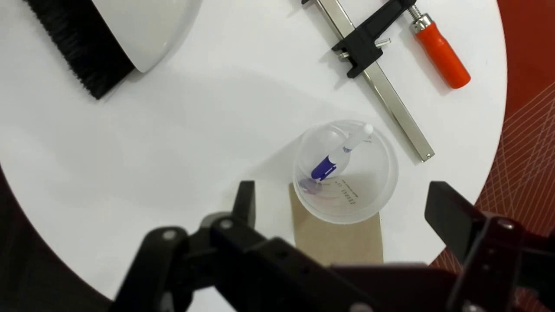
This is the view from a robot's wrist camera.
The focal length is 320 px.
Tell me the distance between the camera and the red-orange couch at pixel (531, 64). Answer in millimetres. 727 millimetres
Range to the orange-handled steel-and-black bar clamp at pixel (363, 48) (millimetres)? 352 millimetres
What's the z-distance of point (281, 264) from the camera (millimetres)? 87 millimetres
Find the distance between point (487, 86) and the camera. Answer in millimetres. 391 millimetres
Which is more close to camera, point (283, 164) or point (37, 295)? point (283, 164)
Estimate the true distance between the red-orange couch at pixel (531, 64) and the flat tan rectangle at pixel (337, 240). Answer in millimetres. 677 millimetres
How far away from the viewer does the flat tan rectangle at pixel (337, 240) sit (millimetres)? 402 millimetres
